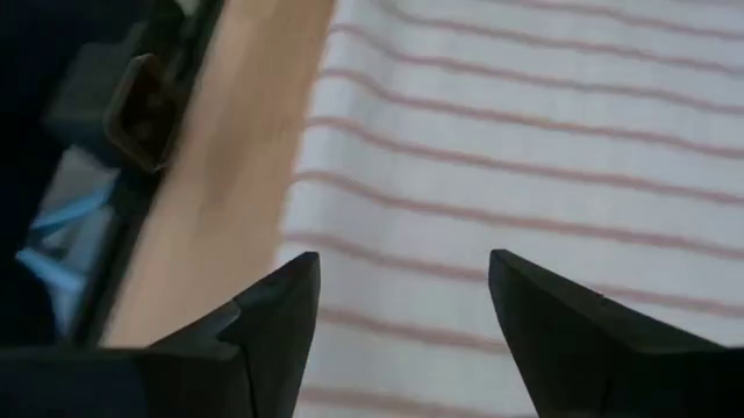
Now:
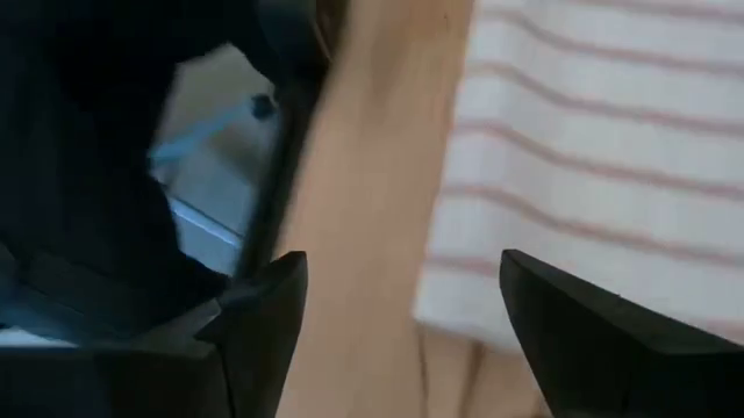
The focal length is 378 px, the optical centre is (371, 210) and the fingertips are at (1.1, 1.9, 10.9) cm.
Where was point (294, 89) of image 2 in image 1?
[129, 199]
